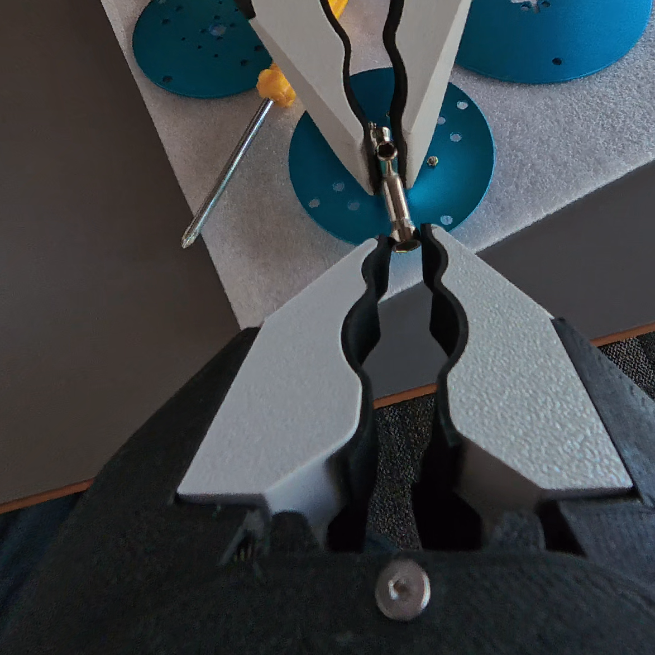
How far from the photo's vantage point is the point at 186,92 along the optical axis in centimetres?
20.7

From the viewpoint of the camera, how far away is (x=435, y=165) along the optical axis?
0.163m

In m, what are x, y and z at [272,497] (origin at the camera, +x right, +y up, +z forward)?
(-0.007, -0.023, 0.069)

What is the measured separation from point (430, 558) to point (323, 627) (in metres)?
0.013

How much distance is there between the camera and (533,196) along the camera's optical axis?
167 mm

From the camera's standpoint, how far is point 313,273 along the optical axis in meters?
0.177

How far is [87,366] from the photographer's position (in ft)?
0.618

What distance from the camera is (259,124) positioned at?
0.189 m

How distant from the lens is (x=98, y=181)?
0.685 ft

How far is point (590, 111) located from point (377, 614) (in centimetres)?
20.4

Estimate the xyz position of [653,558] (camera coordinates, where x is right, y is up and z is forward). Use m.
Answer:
(0.041, -0.029, 0.053)

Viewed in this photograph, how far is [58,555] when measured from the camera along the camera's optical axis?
6.8 centimetres

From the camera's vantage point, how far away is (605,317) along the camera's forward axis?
153 mm

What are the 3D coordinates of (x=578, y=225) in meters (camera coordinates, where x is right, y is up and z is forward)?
(0.102, 0.041, 0.163)
